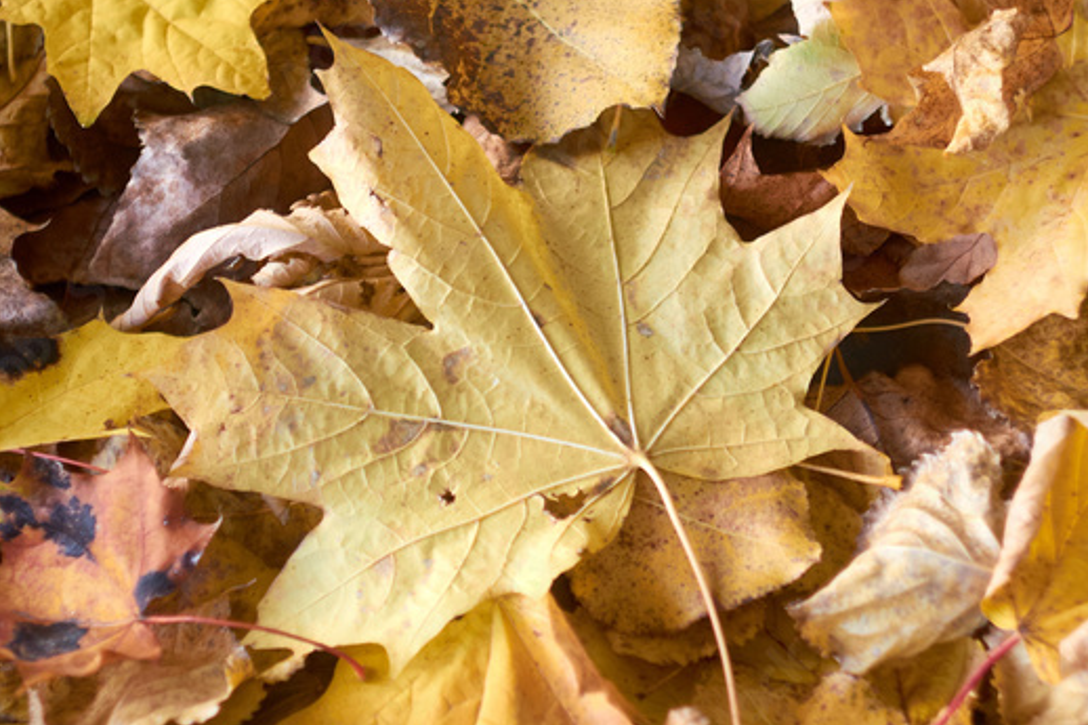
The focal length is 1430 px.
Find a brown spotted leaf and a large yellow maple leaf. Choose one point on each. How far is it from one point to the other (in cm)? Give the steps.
Brown spotted leaf: pixel (59, 578), depth ≈ 30.8 cm
Large yellow maple leaf: pixel (505, 360), depth ≈ 30.7 cm
Gap in the image plane ≈ 10.6 cm
Depth gap = 30.8 - 30.7 = 0.1 cm
Total distance = √(gap in the image plane² + depth gap²) = √(10.6² + 0.1²) = 10.6 cm
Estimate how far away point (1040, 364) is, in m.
0.335
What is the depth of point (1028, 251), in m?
0.327
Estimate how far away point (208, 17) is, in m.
0.354
